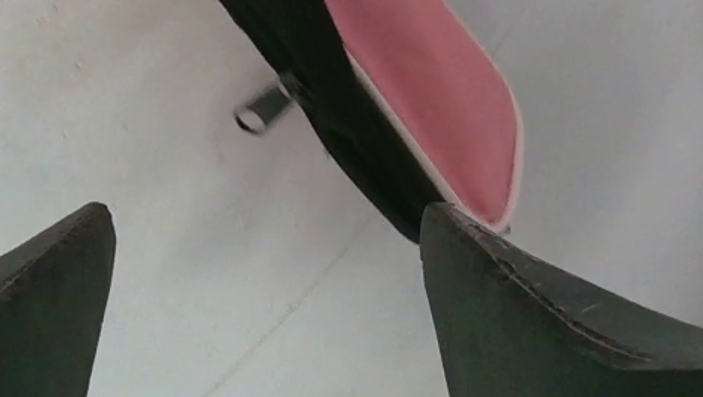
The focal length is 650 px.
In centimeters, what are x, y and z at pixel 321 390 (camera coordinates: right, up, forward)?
(-1.1, -6.6, 23.1)

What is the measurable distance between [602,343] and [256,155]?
0.160m

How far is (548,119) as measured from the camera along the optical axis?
11.06 inches

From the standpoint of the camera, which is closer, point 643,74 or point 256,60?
point 256,60

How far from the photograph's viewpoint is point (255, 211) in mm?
220

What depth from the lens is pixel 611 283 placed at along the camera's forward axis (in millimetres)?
294

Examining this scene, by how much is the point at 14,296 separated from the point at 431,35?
111 millimetres

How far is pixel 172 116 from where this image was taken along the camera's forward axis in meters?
0.208

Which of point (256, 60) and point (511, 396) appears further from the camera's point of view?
point (256, 60)

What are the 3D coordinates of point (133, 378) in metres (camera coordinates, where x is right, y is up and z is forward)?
(-0.069, -0.056, 0.201)

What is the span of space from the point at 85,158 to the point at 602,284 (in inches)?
8.53

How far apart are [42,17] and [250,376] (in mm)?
135

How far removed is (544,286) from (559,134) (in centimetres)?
19.8

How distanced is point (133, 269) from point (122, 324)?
0.017 meters

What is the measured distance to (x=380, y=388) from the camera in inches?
9.50

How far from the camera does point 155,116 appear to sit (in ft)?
0.673

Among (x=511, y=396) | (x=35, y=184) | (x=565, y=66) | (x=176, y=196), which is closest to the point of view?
(x=511, y=396)

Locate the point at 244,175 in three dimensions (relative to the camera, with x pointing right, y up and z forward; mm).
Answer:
(-37, 8, 219)

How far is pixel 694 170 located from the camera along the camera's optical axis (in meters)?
0.319

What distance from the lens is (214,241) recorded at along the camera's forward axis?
0.214m

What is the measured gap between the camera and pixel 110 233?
0.473ft

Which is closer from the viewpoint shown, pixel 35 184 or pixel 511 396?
pixel 511 396

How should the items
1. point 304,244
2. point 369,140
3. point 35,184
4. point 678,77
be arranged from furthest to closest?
1. point 678,77
2. point 304,244
3. point 35,184
4. point 369,140
